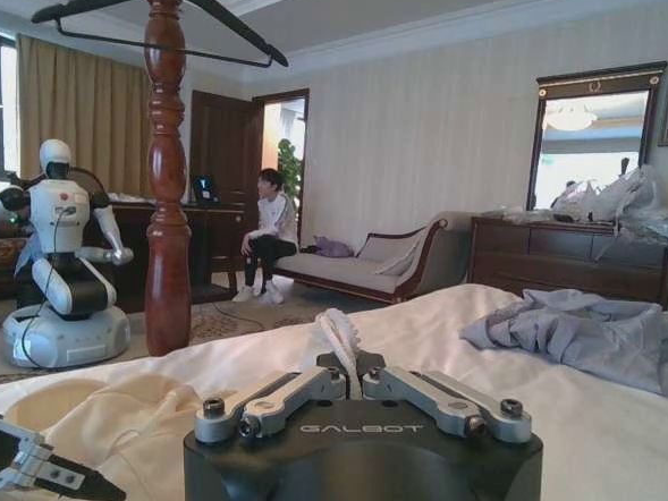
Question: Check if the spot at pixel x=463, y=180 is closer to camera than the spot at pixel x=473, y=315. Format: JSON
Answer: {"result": false}

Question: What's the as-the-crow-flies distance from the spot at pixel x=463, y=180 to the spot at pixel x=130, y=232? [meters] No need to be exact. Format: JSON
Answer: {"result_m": 2.6}

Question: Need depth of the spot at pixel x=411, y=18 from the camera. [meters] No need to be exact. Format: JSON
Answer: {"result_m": 3.8}

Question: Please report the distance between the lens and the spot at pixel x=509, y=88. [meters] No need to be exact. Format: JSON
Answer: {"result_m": 3.4}

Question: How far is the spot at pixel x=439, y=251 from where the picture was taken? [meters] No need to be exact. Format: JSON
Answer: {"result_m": 3.2}

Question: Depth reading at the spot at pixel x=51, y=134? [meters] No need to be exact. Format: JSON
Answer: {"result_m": 4.3}

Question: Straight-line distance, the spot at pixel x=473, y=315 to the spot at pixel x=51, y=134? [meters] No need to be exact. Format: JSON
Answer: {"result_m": 4.7}

